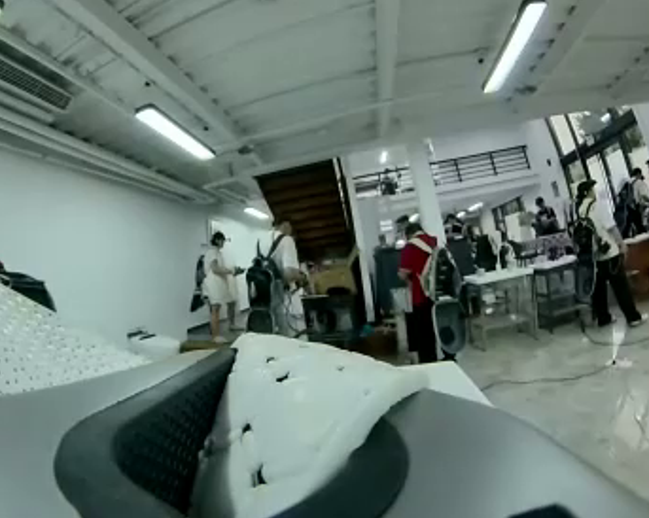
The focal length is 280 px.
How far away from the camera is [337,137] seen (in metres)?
3.522

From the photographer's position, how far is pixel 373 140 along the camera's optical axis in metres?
3.445

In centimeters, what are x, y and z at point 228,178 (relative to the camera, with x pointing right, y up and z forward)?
(-130.3, 109.0, 366.7)

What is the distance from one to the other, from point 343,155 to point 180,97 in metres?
2.427

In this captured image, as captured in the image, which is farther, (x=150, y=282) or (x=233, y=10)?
(x=150, y=282)

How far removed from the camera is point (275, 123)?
2951mm

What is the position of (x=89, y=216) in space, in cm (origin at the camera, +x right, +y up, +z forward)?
(-244.7, 37.0, 236.7)

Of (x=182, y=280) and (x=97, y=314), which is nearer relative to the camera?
(x=97, y=314)

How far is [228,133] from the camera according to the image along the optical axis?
2566mm

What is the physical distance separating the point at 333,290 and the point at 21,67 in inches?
145.49

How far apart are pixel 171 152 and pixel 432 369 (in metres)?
3.436

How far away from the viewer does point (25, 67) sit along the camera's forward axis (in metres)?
1.038

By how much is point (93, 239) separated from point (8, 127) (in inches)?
57.48

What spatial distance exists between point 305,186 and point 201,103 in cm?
249.2

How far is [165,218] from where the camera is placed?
3652mm

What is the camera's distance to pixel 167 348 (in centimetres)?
278.5

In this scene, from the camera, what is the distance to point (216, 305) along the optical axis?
146.23 inches

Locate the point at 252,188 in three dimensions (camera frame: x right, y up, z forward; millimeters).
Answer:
(-1126, 1121, 4376)

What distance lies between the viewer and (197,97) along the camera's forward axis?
77.17 inches

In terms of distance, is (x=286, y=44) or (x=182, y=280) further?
(x=182, y=280)

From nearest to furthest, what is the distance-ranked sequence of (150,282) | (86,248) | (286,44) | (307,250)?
(286,44), (86,248), (150,282), (307,250)

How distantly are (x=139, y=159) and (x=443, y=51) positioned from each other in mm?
3622

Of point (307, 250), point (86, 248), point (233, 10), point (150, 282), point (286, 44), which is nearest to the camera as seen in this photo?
point (233, 10)
